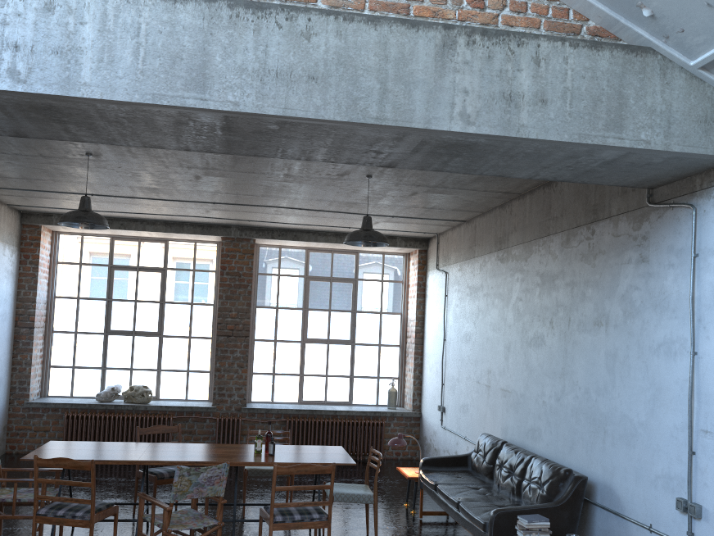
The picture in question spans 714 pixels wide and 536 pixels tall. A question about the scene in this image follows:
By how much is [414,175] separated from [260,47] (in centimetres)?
380

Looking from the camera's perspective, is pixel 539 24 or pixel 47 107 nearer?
pixel 47 107

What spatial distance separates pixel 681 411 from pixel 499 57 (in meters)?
2.86

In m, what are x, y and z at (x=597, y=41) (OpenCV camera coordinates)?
(1.53, -1.44, 4.63)

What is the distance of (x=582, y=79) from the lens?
4598mm

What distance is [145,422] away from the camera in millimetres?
11799

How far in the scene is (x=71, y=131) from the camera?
191 inches

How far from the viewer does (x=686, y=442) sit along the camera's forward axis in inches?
203

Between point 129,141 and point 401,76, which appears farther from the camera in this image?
point 129,141

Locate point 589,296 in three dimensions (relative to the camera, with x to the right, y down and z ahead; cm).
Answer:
(217, 26, 676)

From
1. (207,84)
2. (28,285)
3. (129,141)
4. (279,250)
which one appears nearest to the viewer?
(207,84)

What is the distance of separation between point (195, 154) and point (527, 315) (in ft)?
13.2

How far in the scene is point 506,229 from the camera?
9.05 m

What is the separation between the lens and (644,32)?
4.62 metres

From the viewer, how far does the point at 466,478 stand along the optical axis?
8.08m

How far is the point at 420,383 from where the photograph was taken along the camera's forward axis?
12.8m

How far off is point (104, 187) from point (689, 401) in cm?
734

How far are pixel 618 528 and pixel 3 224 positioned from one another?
31.2 ft

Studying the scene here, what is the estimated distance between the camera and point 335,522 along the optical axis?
8232 millimetres

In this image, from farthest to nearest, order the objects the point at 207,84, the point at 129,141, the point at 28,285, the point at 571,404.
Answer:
the point at 28,285, the point at 571,404, the point at 129,141, the point at 207,84

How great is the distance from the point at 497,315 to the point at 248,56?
5764mm

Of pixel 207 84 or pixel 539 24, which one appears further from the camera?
pixel 539 24

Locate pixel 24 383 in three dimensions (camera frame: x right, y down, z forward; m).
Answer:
(-5.37, 1.86, 11.75)
